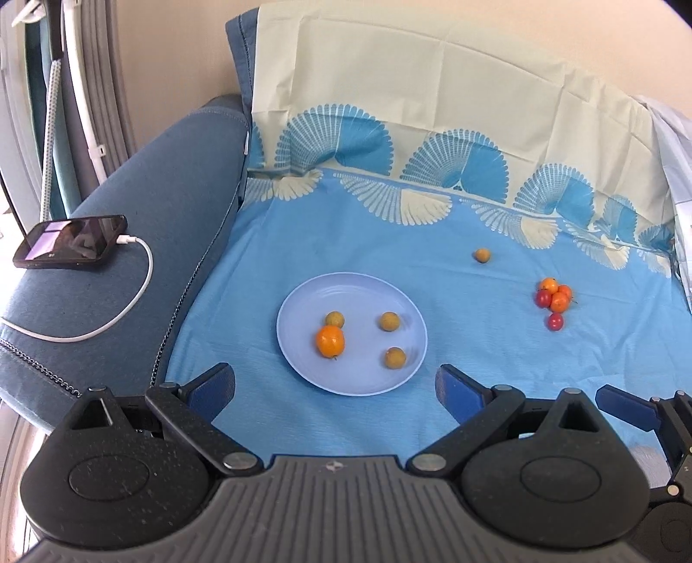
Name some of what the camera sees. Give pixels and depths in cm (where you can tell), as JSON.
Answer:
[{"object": "white charging cable", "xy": [151, 266]}, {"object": "blue sofa armrest", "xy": [172, 195], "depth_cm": 38.7}, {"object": "phone", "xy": [72, 242], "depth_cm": 25.5}, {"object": "pale blue plate", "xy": [402, 303], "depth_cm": 45.1}]

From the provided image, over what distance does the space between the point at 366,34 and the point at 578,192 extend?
2.091 ft

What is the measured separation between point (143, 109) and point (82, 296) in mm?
826

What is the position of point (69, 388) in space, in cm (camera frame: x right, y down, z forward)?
(-22.5, 8.2, 19.1)

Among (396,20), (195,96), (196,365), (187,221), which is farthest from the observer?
(195,96)

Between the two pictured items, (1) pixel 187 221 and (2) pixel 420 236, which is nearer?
(1) pixel 187 221

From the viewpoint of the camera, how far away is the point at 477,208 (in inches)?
25.39

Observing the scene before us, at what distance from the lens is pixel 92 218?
28.3 centimetres

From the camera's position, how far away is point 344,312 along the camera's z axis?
44.4 cm

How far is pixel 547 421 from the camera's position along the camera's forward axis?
0.226ft

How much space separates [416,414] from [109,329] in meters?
0.34

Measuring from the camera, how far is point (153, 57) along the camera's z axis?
61.9cm

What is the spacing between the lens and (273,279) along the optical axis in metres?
0.47

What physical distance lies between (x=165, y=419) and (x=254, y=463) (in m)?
0.03

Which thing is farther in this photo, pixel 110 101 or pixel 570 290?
pixel 110 101

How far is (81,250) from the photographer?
0.25m

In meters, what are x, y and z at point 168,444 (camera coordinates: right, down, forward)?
(-0.039, 0.035, 0.060)

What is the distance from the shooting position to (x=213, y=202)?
1.562ft
